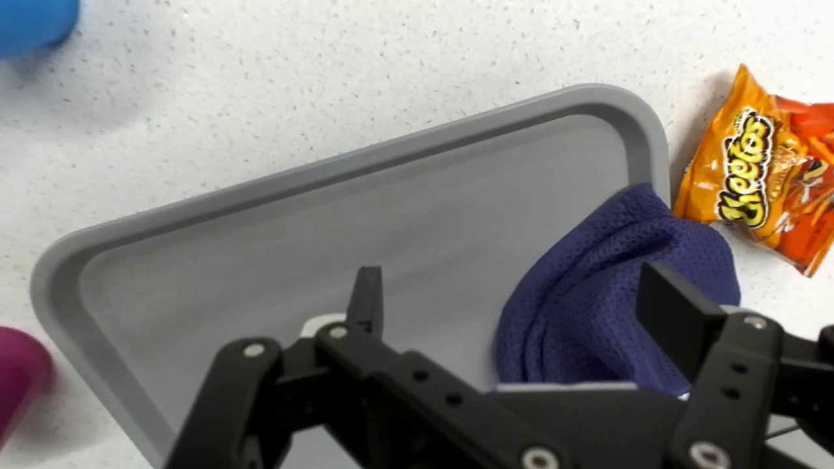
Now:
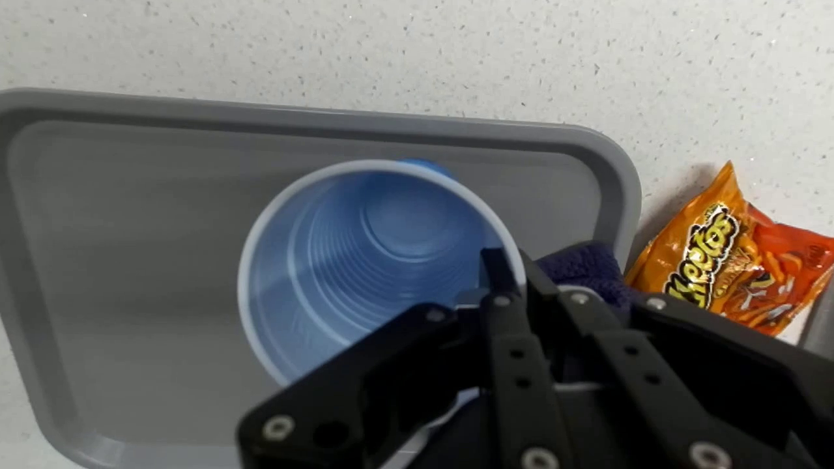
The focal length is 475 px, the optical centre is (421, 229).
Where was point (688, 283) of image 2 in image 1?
[739, 196]
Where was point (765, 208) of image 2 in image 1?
[794, 94]
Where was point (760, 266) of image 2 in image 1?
[807, 156]
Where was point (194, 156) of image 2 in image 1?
[235, 238]
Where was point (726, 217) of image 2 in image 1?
[756, 120]
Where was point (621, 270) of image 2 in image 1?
[668, 204]
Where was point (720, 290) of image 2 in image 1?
[775, 192]
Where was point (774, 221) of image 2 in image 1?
[808, 104]
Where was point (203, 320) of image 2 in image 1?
hidden
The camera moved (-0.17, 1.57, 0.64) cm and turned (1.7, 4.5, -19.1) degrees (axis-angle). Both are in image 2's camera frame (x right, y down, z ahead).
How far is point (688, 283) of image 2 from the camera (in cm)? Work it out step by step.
In image 1: (739, 196)
Lens distortion: small
Corrected for the turn = (739, 196) rotated by (-1.7, -4.5, 19.1) degrees = (680, 306)
Disparity in y = 306 - 283 = 23 px
Pixels from centre = 306 - 229 = 77 px
Depth = (focal length · move down - pixels from centre · move ahead) / disparity = (475 · 1.57 - 77 · 0.64) / 23 = (745.75 - 49.28) / 23 = 696.47 / 23 = 30.3 cm
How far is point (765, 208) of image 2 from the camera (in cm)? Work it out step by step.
In image 1: (794, 94)
Lens distortion: small
Corrected for the turn = (794, 94) rotated by (-1.7, -4.5, 19.1) degrees = (756, 231)
Disparity in y = 231 - 208 = 23 px
Pixels from centre = 231 - 229 = 2 px
Depth = (focal length · move down - pixels from centre · move ahead) / disparity = (475 · 1.57 - 2 · 0.64) / 23 = (745.75 - 1.28) / 23 = 744.47 / 23 = 32.4 cm
